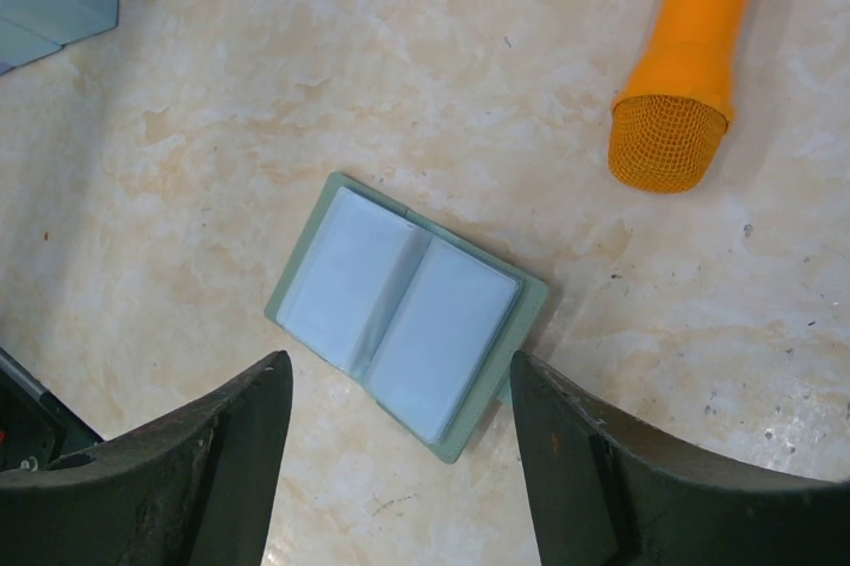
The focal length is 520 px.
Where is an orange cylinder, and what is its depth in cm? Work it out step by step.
Pixel: (672, 107)
Endpoints: (625, 87), (731, 99)
Size in the image = √((731 - 625)² + (99 - 87)²) = 107 px
Real size ≈ 4.1 cm
Distance from the camera = focal length × real size / size in the image = 520 × 4.1 / 107 = 19.9 cm
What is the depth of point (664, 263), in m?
0.24
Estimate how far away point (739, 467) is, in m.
0.07
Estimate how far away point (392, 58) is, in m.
0.32
